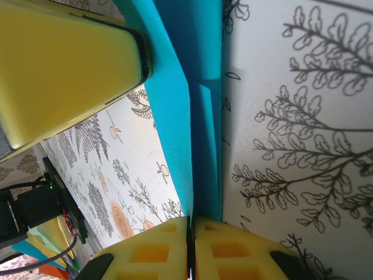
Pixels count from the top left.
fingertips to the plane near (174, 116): 47 mm
